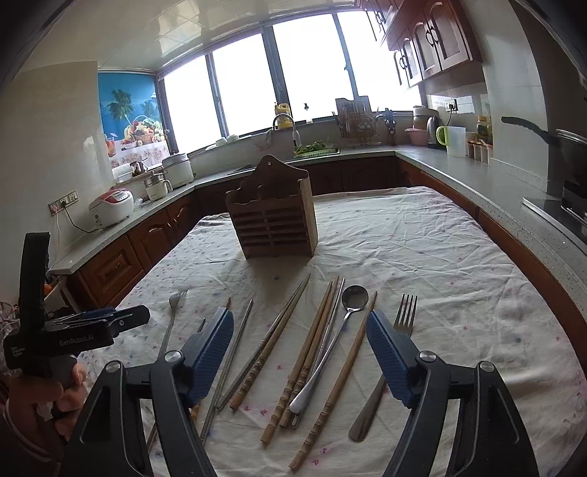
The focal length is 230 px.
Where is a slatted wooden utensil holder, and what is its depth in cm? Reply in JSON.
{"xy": [273, 224], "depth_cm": 39.5}
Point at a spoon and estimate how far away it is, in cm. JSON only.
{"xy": [330, 349], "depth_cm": 22.7}
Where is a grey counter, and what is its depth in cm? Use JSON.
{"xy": [459, 173], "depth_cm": 57.6}
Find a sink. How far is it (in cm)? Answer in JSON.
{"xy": [294, 139], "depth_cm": 164.9}
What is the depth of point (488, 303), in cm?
21.0
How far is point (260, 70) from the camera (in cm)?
163.2
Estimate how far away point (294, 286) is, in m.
0.344
